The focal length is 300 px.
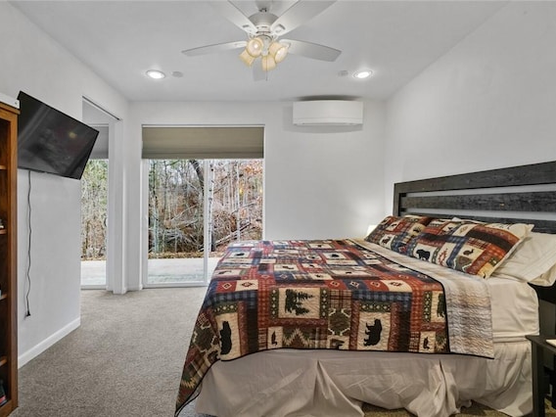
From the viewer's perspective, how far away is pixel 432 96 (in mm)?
3045

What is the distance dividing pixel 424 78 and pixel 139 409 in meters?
3.69

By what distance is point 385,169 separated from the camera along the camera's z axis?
13.6 ft

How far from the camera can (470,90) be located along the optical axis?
8.26 feet

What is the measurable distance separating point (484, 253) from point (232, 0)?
7.49 ft

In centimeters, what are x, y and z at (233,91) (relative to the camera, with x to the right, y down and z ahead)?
(-55, -142, 364)

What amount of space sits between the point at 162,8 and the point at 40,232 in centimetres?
194

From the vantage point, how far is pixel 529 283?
5.83 ft

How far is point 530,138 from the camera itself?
199 cm

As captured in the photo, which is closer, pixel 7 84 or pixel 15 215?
pixel 15 215

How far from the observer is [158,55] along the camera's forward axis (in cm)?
271

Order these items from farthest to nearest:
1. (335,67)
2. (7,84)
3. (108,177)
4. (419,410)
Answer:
(108,177) → (335,67) → (7,84) → (419,410)

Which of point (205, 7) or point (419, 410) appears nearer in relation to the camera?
point (419, 410)

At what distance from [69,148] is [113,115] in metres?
1.26

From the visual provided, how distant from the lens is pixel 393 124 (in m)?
3.91

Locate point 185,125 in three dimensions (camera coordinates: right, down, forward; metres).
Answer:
(-1.25, -1.12, 4.01)

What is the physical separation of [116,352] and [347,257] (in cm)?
196

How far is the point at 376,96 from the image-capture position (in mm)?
3941

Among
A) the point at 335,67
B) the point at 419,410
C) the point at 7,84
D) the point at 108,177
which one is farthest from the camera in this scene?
the point at 108,177

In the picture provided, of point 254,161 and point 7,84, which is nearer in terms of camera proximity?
point 7,84

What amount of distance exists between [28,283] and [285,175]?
2.92 m

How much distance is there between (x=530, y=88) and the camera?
6.53ft

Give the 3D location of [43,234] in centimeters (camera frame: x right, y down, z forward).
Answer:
(-190, 21, 236)
